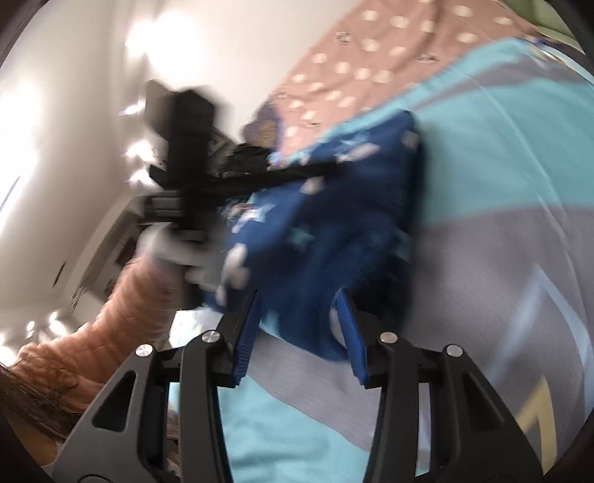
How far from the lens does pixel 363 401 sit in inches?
4.60

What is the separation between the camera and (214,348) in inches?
2.81

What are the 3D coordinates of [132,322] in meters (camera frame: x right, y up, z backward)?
(-0.208, -0.110, -0.217)

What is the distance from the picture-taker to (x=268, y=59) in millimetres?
1223

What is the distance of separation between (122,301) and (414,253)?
322 mm

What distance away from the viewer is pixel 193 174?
6.13 inches

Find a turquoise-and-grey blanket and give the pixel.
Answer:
[501,156]

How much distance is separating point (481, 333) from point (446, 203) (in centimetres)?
11.9

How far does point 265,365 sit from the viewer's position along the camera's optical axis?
21.3 cm

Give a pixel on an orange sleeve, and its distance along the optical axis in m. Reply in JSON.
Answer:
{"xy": [126, 305], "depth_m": 0.212}

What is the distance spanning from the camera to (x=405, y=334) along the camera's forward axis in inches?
5.16

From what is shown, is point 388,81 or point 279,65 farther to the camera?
point 279,65

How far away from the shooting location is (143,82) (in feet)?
5.988

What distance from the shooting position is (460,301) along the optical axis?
0.113m

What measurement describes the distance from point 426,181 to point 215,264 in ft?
0.737

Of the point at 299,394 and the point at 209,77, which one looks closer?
the point at 299,394

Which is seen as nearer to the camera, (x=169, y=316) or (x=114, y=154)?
(x=169, y=316)

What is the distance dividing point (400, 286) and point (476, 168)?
0.137 meters

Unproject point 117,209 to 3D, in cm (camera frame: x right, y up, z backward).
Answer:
(-418.3, 59.1, -407.6)
